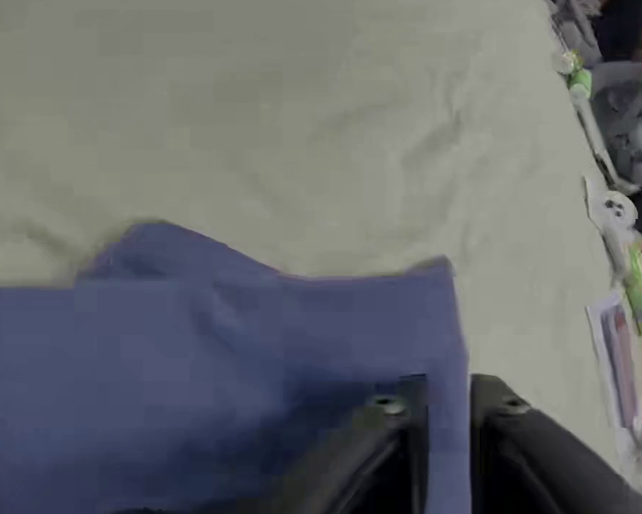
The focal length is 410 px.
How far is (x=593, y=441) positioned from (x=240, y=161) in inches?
15.98

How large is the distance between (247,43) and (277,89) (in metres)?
0.031

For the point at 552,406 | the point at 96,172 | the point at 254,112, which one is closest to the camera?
the point at 96,172

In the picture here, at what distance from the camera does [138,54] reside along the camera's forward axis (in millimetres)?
165

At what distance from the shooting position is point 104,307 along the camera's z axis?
0.421 ft

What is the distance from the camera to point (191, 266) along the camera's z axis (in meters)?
0.152

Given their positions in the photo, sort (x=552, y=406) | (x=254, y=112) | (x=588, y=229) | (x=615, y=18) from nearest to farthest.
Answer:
(x=254, y=112)
(x=552, y=406)
(x=588, y=229)
(x=615, y=18)

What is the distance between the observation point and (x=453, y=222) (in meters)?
0.276

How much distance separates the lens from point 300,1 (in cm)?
23.8

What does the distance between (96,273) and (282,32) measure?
17.0 cm

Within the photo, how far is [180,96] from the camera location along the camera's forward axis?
175 mm

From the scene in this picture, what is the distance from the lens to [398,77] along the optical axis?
282 mm

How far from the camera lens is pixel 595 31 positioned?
1.032m

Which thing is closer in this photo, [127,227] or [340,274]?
[127,227]

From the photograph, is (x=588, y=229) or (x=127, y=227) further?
(x=588, y=229)

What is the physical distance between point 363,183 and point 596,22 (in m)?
1.419

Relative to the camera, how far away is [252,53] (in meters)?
0.205

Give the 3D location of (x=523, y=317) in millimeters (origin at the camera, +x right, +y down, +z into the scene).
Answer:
(160, 53, 304)

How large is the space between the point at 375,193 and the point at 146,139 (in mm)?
131

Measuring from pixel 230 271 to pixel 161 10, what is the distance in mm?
132

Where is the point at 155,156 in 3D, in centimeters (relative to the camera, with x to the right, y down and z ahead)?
(-7.0, -3.8, 16.3)

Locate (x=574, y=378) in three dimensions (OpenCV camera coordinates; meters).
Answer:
(0.234, 0.127, 0.337)

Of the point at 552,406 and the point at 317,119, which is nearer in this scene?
the point at 317,119
